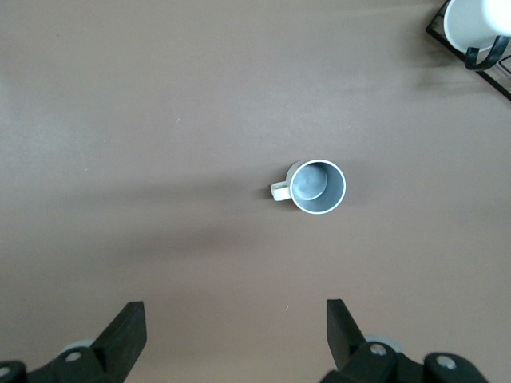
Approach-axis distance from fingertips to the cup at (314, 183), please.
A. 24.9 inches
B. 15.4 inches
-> B. 15.4 inches
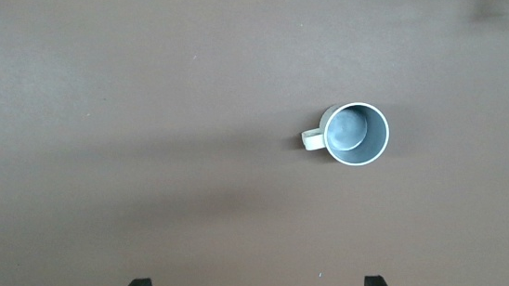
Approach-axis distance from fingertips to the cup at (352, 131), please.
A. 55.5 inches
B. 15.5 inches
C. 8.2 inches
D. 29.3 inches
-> B. 15.5 inches
